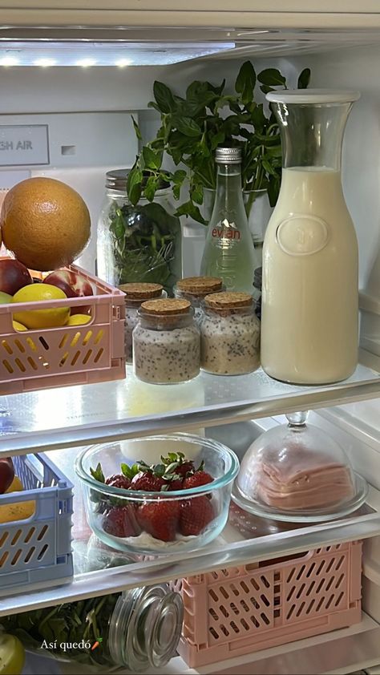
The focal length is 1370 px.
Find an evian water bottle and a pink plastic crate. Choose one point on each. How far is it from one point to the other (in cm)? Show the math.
Evian water bottle: pixel (229, 228), depth ≈ 145.3 cm
Pink plastic crate: pixel (270, 604), depth ≈ 147.1 cm
Offset in the image plane ≈ 40.3 cm
Depth offset = 147.1 - 145.3 = 1.8 cm
Total distance = √(offset in the image plane² + depth offset²) = √(40.3² + 1.8²) = 40.3 cm
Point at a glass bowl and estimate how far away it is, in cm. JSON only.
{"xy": [157, 500], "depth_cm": 135.0}
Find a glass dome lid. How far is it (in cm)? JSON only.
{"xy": [298, 474], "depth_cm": 143.6}
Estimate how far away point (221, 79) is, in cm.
158.9
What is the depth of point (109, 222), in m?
1.452
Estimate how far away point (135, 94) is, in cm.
156.0
